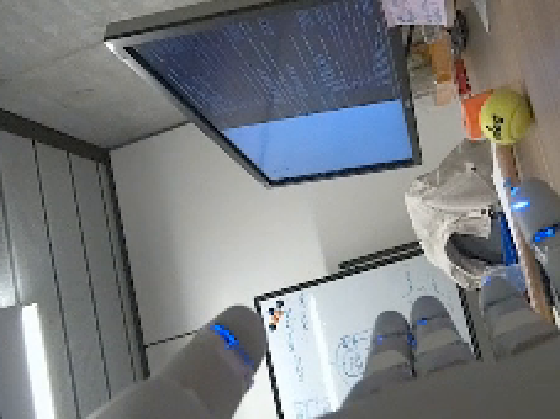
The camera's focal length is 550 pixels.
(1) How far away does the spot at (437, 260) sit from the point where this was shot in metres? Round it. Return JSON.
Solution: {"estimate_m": 1.7}
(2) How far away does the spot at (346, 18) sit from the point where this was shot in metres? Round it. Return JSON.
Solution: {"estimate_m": 0.7}
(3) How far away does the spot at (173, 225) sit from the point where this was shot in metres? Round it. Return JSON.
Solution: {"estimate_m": 2.7}
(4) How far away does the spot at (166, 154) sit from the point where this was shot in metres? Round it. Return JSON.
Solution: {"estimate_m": 2.7}
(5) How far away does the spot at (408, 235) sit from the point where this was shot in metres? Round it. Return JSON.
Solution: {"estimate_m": 2.4}
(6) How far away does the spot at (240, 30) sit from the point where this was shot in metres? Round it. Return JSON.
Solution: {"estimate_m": 0.7}
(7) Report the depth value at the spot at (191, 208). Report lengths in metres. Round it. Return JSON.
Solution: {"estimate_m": 2.7}
